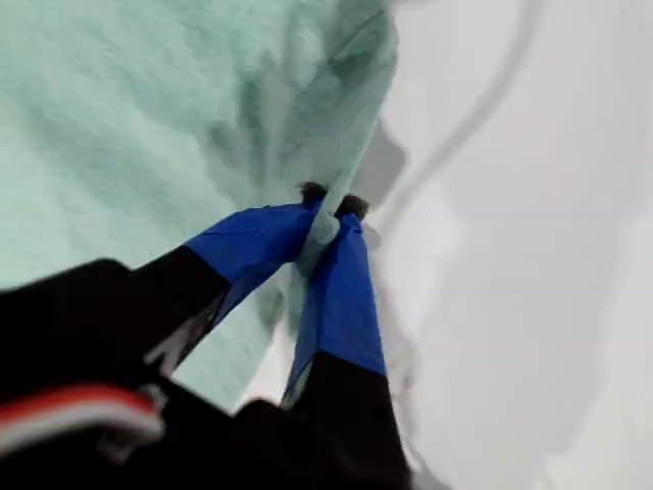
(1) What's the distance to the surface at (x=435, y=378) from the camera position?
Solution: Its depth is about 0.260 meters.
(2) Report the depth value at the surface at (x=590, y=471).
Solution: The depth is 0.256 meters.
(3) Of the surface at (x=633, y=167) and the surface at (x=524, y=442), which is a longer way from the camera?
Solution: The more distant is the surface at (x=524, y=442).
